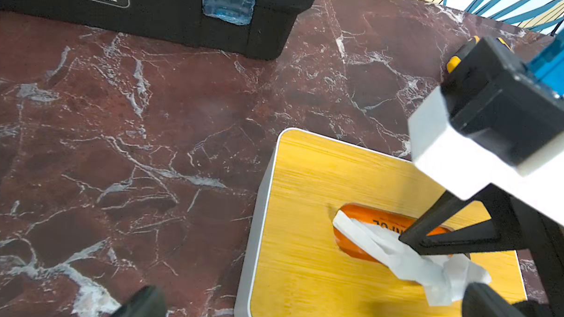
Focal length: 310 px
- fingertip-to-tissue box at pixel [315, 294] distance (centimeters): 10.7
